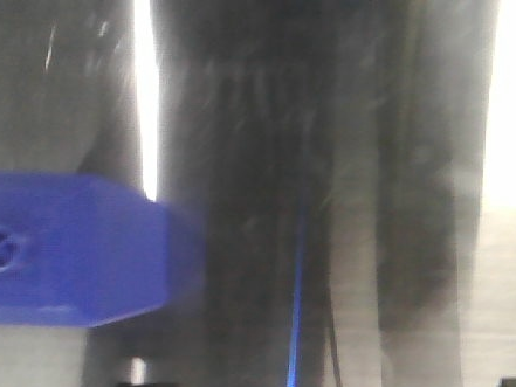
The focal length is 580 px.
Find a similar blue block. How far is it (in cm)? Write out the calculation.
Pixel: (68, 250)
Edges: (69, 175), (69, 325)
Apparent size = 325 - 175 = 150 px
Real size ~ 4.3 cm
Distance from the camera = focal length * real size / apparent size = 580 * 4.3 / 150 = 16.6 cm
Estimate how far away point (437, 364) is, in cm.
24.1
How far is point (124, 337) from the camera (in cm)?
23.7
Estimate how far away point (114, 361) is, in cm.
23.7
